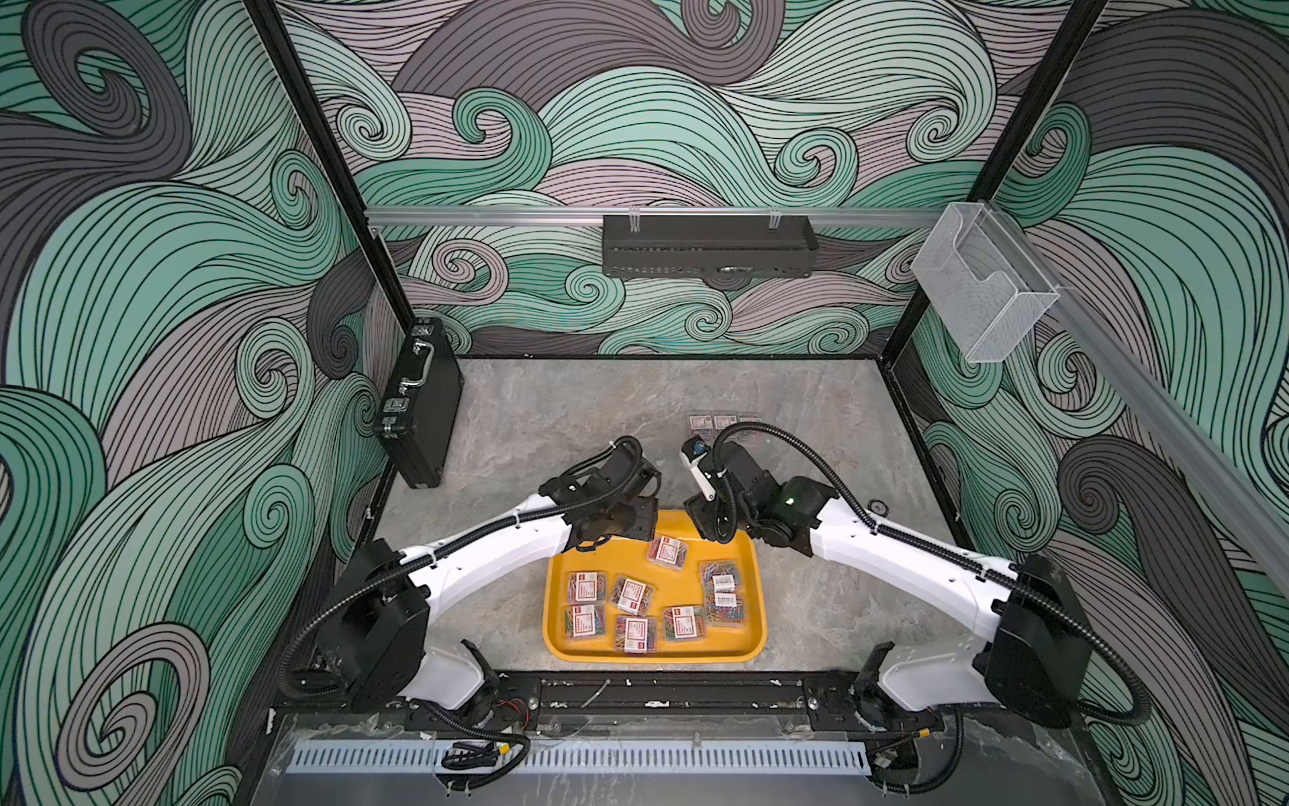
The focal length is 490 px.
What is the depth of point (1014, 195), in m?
0.870
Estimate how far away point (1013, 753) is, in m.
0.706
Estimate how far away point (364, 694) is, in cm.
41.7
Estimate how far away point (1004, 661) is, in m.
0.428
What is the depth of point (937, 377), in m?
1.087
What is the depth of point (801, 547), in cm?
56.2
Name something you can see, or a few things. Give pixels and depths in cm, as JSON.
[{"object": "paper clip box four", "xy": [585, 588], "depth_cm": 84.0}, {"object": "paper clip box five", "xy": [630, 595], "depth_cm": 83.0}, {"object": "paper clip box seven", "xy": [634, 635], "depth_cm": 78.8}, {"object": "black briefcase with metal handle", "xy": [415, 421], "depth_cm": 86.6}, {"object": "paper clip box ten", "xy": [722, 608], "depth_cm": 82.7}, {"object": "paper clip box eight", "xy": [685, 622], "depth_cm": 80.4}]
